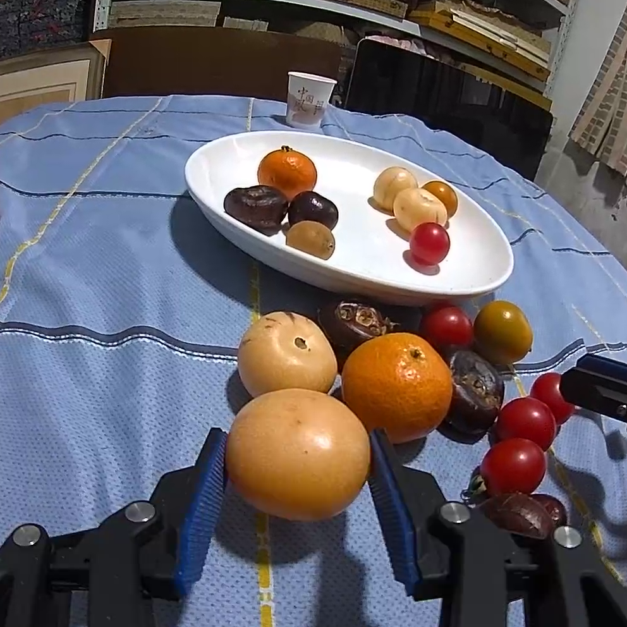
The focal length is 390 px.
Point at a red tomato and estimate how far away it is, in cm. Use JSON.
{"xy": [514, 464], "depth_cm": 13.7}
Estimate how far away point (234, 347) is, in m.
0.186
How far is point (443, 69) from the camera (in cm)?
111.2
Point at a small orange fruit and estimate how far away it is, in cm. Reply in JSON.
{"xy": [394, 381], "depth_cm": 14.2}
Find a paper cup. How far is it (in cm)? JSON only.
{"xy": [310, 93], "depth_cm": 47.3}
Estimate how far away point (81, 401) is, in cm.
14.5
